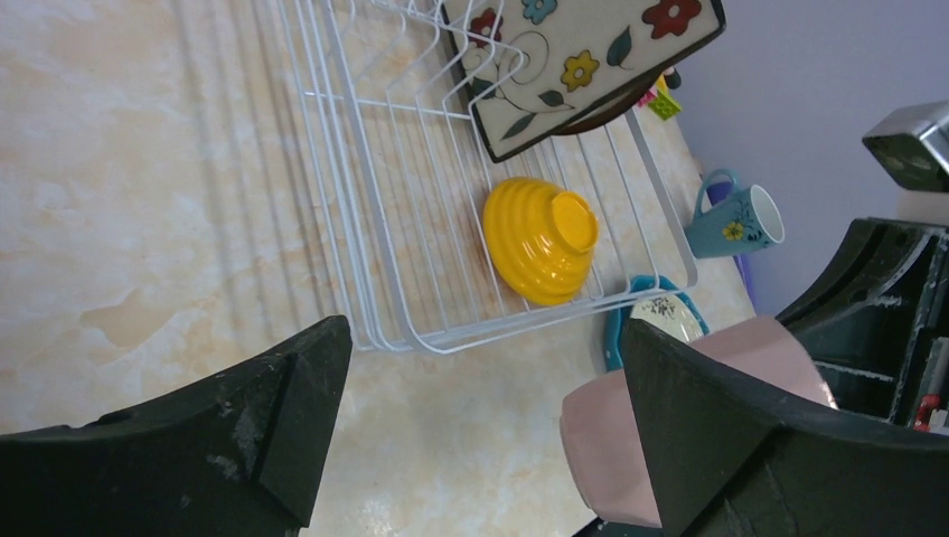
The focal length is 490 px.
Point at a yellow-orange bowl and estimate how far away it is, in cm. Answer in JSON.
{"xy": [543, 237], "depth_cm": 40.1}
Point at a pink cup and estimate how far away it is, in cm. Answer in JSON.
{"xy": [604, 436], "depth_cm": 21.7}
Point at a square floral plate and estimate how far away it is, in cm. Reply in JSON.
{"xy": [570, 57], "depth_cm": 40.7}
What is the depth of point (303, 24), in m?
0.400
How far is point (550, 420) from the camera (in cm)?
42.7
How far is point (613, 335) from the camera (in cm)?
48.4
